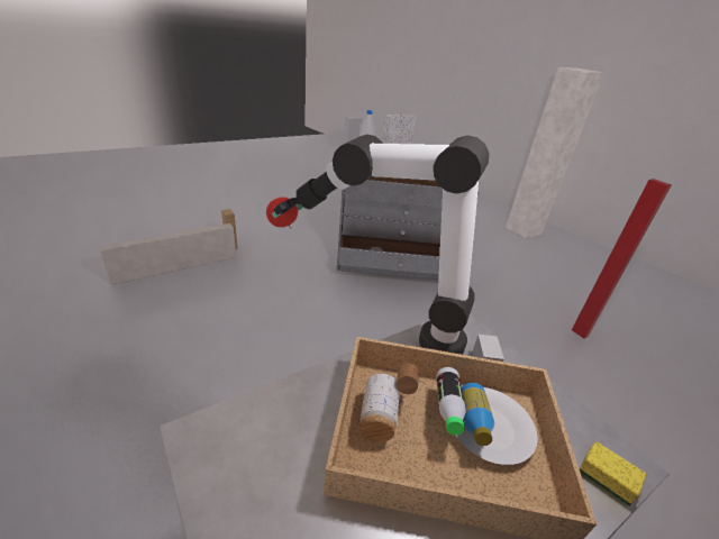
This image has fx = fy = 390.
Checking the spot at pixel (402, 356) against the bottle near (451, 400), the one with less depth is the bottle near (451, 400).
In this photo, of the sponge near (613, 473) and the spot at pixel (504, 391), the one closer to the camera is the sponge near (613, 473).
Along the camera's viewing axis, the jar near (380, 408) is 28 inches out.
